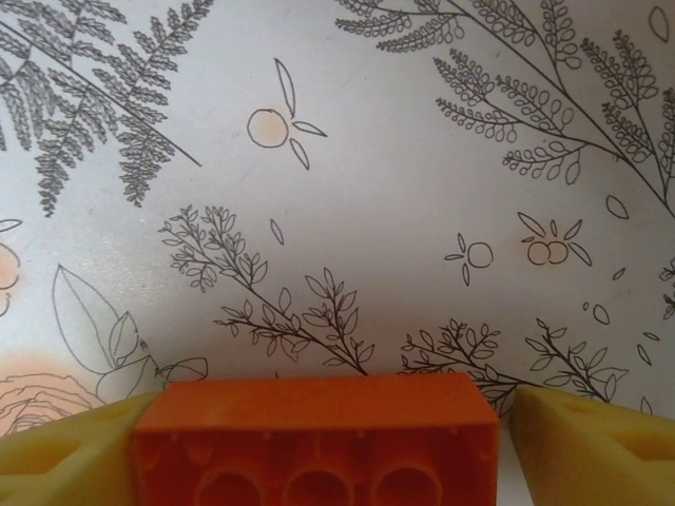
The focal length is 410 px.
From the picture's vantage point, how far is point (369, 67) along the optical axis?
83mm

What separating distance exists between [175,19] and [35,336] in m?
0.075

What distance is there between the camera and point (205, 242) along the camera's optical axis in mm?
88

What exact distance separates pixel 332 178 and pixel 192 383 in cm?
5.5

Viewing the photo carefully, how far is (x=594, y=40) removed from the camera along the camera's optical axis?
0.082 metres

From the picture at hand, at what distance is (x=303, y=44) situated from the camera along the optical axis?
3.25 inches

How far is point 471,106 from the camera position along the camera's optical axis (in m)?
0.084

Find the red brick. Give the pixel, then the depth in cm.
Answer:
(316, 432), 7.1 cm

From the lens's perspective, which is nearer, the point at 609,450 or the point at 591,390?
the point at 609,450

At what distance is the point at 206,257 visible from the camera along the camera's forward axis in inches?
3.49

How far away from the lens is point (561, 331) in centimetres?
9.1

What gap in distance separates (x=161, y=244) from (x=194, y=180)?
0.015m

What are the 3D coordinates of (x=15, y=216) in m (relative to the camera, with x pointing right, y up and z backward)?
(-0.070, 0.008, -0.088)

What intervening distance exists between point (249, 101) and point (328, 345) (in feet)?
0.179

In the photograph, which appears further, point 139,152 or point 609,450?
point 139,152

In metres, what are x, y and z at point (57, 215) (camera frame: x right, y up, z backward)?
(-0.061, 0.008, -0.087)

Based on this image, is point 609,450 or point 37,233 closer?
point 609,450

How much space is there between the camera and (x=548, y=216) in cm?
8.7
